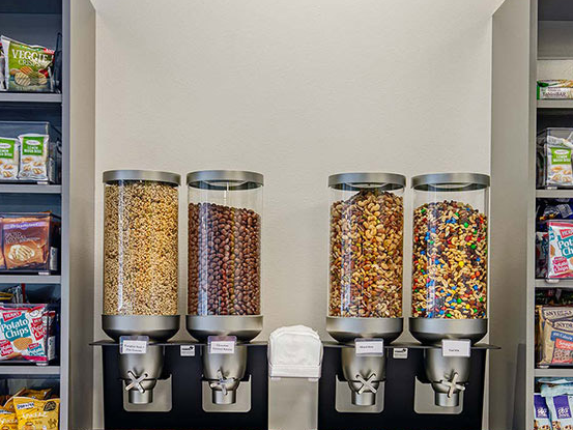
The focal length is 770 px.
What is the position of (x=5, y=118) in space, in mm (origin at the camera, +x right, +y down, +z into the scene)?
(-817, -277, 2251)

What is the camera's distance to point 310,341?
1999 mm

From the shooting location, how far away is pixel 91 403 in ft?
7.43

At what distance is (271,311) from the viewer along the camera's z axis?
2366 millimetres

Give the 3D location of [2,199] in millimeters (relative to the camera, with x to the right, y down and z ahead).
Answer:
(-823, -43, 2219)

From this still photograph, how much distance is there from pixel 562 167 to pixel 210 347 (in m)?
1.06

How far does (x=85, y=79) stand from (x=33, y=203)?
0.39 meters

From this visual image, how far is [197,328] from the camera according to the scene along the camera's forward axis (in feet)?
6.64

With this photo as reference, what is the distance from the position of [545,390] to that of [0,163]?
5.19 feet

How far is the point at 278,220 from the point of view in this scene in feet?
7.84

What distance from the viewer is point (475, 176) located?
2.09m

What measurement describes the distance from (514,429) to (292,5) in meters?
1.43

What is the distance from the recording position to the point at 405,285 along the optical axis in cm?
237

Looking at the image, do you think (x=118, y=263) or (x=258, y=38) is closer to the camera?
(x=118, y=263)

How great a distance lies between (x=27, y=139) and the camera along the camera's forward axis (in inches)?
80.4

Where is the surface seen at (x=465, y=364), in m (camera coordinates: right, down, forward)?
(0.49, 0.41, 2.05)

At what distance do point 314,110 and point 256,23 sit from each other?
0.32 m

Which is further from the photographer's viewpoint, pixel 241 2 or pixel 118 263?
pixel 241 2

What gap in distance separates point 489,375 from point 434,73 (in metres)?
0.95

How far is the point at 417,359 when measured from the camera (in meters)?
2.16
